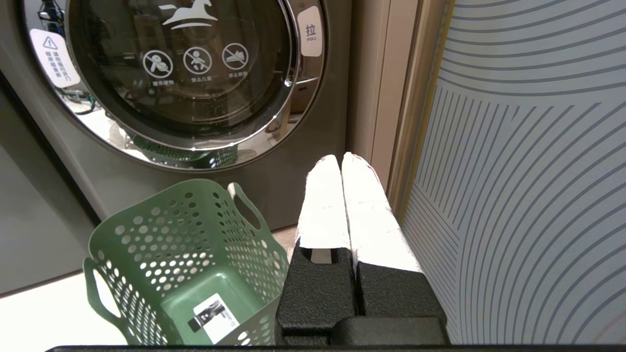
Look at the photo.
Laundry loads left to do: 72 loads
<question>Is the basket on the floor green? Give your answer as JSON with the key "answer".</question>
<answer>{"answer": "yes"}</answer>
<question>how far between the surface at [40, 55] and the surface at [88, 115]</question>
<answer>118 mm</answer>
<question>dist the surface at [262, 48] to the surface at [30, 37]?</question>
<answer>382 mm</answer>
<question>closer to camera: the striped panel at [528, 171] or the surface at [40, 55]?</question>
<answer>the striped panel at [528, 171]</answer>
<question>Tell me how far it is between the surface at [460, 310] and the striped panel at [528, 171].</question>
<answer>246 mm</answer>
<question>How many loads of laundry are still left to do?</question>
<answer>72 loads</answer>
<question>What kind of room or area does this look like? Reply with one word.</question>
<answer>Laundry</answer>
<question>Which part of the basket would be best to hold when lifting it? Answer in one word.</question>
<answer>Handles</answer>
